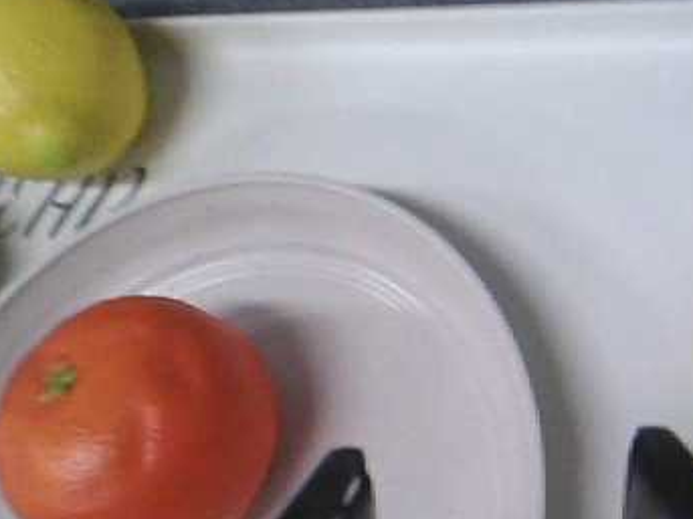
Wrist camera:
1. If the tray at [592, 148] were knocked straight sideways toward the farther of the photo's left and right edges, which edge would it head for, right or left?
left
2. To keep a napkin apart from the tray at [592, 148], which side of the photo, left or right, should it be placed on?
left
